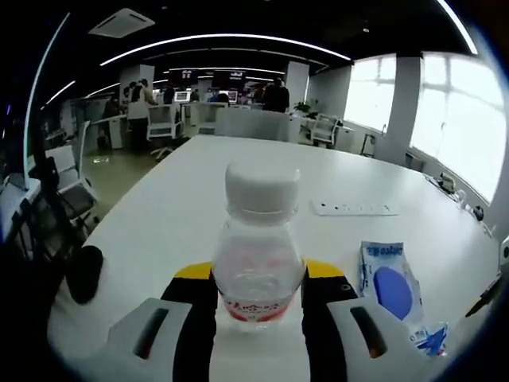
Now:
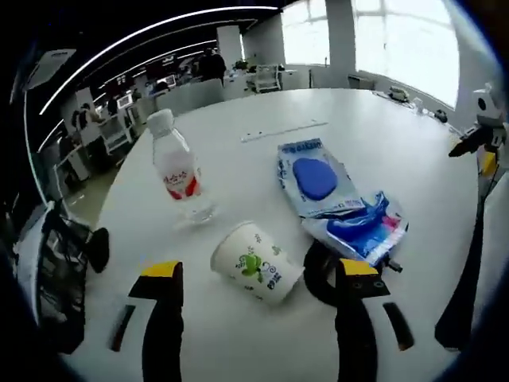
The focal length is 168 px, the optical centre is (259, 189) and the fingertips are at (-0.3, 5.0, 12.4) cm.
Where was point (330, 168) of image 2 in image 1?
[408, 286]
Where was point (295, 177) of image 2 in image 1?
[376, 293]
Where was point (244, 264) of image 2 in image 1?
out of view
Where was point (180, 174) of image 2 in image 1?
[267, 306]
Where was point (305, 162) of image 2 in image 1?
[387, 273]
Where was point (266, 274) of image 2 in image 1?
out of view
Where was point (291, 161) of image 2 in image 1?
[373, 267]
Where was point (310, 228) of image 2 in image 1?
out of view
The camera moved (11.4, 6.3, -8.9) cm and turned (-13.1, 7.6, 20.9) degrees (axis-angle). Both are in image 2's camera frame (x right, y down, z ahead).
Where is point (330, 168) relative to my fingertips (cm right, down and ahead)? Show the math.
Match in image 1: (408, 286)
Lens distortion: too large to triangulate
Estimated depth ≈ 30.2 cm
Right of the camera ≈ 13.6 cm
Down from the camera ≈ -4.0 cm
Offset = (right, down, depth) - fingertips = (13.6, -4.0, 30.2) - (-0.3, 5.0, 12.4) = (13.9, -9.0, 17.8) cm
Is that point where the fingertips would close? no
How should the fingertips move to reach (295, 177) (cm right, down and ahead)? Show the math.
Match in image 1: (376, 293)
Lens distortion: too large to triangulate
Estimated depth ≈ 29.4 cm
Right of the camera = (x - centre x) * depth / focal length = (295 - 259) * 29.4 / 168 = 6.3 cm
Down from the camera = (y - centre y) * depth / focal length = (177 - 189) * 29.4 / 168 = -2.1 cm
Offset = (right, down, depth) - fingertips = (6.3, -2.1, 29.4) - (-0.3, 5.0, 12.4) = (6.6, -7.1, 17.0) cm
Is that point where the fingertips would close? no
